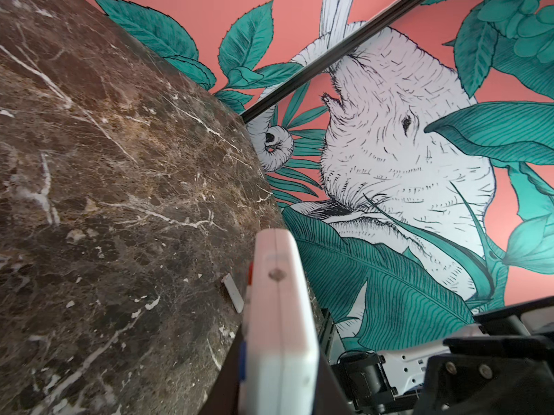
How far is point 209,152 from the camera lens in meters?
0.53

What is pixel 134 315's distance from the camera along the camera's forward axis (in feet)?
0.80

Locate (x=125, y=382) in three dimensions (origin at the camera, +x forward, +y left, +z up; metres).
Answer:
(0.214, 0.138, -0.148)

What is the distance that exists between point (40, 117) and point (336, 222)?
0.74 metres

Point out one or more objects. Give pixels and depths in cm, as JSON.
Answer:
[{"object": "small white strip", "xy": [233, 296], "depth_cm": 38.8}]

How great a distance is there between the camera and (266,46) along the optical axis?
0.67 metres

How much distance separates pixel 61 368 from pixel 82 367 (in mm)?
14

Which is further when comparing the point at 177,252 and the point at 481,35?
the point at 481,35

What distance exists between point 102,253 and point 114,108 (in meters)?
0.21

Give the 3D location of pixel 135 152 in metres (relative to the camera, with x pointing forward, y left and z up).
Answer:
(0.330, 0.204, 0.074)

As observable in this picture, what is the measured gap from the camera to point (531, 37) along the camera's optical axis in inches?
24.42

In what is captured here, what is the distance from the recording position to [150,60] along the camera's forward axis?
1.508ft

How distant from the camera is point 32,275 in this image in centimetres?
18.5

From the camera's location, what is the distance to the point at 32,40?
0.846 feet

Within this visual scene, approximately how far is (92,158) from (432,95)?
0.86 m

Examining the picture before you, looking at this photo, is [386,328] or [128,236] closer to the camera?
[128,236]

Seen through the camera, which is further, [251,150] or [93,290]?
[251,150]

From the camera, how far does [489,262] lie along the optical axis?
662 mm
